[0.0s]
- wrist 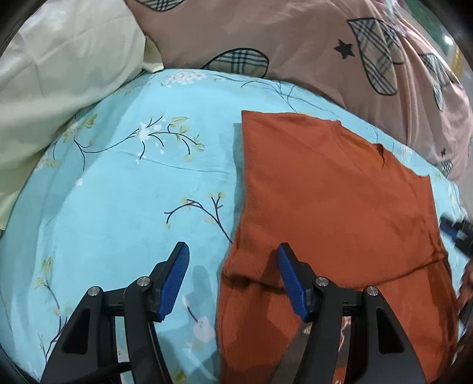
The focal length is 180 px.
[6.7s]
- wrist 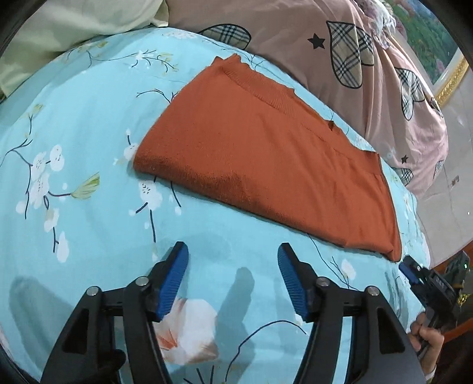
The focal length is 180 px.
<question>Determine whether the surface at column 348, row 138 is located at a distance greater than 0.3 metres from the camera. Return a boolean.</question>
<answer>True</answer>
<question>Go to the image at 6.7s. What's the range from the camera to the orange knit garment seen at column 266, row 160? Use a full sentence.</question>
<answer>From the lens, the orange knit garment seen at column 266, row 160 is about 0.193 metres away.</answer>
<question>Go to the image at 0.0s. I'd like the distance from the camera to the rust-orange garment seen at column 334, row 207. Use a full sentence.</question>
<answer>From the look of it, the rust-orange garment seen at column 334, row 207 is 0.181 metres from the camera.</answer>
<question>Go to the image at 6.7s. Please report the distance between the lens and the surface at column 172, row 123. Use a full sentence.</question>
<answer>Looking through the camera, the surface at column 172, row 123 is about 0.155 metres away.</answer>
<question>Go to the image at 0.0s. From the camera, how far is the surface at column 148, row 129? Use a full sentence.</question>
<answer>The surface at column 148, row 129 appears at a camera distance of 0.205 metres.</answer>
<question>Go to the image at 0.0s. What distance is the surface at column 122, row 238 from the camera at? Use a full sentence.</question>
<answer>Looking through the camera, the surface at column 122, row 238 is about 0.131 metres away.</answer>
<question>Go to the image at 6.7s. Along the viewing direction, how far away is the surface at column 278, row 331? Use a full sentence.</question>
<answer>Along the camera's viewing axis, the surface at column 278, row 331 is 0.113 metres out.</answer>
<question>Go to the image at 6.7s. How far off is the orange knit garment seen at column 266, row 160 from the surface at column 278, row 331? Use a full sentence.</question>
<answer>Going straight from the surface at column 278, row 331 to the orange knit garment seen at column 266, row 160 covers 0.168 metres.</answer>
